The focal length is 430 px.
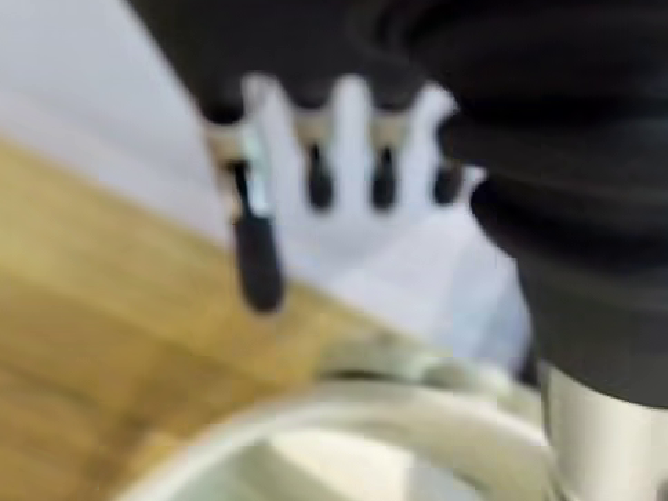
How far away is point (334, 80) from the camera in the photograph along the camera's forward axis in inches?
4.26

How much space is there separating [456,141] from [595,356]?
0.06m

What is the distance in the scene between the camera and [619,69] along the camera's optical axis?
0.06 meters

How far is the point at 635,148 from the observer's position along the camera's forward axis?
0.207 feet

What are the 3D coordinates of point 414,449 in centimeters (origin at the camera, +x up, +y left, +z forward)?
(-9.4, -3.8, 19.6)

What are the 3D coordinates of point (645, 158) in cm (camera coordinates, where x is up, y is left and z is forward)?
(1.4, -4.8, 6.3)

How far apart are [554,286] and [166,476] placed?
0.475ft

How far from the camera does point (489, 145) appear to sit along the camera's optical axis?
0.249 feet

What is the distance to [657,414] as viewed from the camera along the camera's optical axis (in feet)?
0.31

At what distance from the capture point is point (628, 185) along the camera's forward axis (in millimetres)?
66

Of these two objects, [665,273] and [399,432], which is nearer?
[665,273]

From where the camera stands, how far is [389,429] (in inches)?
7.40

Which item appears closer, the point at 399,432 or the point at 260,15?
the point at 260,15

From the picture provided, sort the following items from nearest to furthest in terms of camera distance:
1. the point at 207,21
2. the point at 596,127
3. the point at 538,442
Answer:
the point at 596,127, the point at 207,21, the point at 538,442

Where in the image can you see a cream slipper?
(338, 469)

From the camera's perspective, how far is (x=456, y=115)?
0.08 meters

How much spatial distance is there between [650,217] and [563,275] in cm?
1.8

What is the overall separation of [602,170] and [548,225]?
18 millimetres
